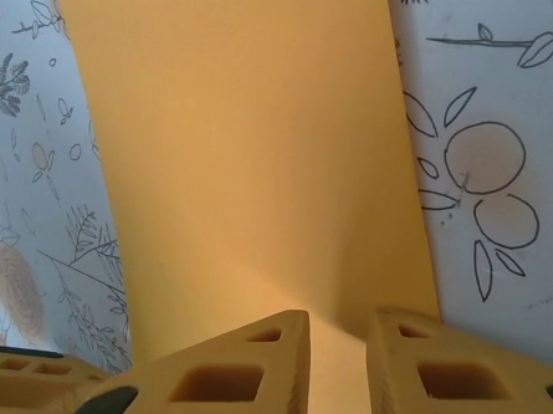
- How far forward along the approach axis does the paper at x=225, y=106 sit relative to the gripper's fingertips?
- About 2.8 centimeters
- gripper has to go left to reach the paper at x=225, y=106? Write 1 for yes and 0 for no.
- 1
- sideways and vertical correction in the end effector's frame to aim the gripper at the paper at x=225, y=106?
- Left 2.4 centimeters, then up 3.6 centimeters
